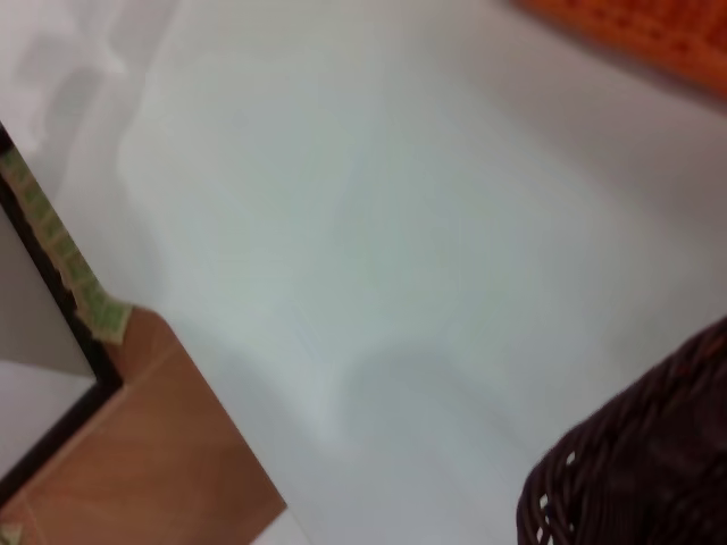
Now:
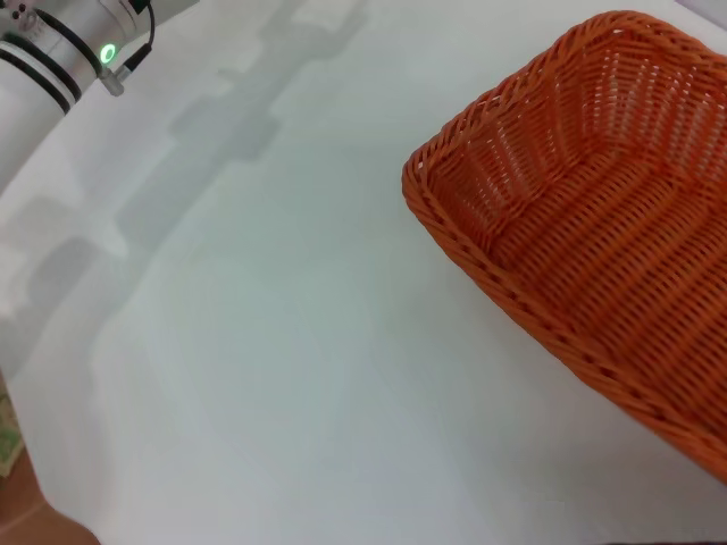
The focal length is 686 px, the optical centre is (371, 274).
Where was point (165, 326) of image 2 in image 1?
[181, 120]
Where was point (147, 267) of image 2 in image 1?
[152, 69]
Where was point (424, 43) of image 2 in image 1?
out of view
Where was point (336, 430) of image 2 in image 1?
[360, 176]
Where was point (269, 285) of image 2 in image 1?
[272, 55]
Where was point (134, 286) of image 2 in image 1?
[145, 91]
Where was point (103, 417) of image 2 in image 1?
[143, 215]
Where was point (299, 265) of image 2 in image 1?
[298, 27]
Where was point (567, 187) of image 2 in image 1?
out of view
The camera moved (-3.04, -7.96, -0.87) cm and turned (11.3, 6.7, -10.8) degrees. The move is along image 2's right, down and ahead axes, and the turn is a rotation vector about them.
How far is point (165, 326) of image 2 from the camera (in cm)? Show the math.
Same point in image 1: (181, 120)
Lens distortion: small
With the camera's turn undone = (181, 120) rotated by (-11.3, -6.7, 10.8) degrees = (119, 214)
Shift in y = 214 - 326 = -112 px
Pixels from centre = 214 - 274 = -60 px
Depth = (focal length * move down - pixels from centre * move ahead) / shift = (686 * (-7.96) - (-60) * (-0.87)) / (-112) = (-5460.56 - 52.2) / (-112) = -5512.76 / (-112) = 49.2 cm
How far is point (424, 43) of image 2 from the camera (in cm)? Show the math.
Same point in image 1: out of view, so can't triangulate
Estimated depth: about 60.2 cm
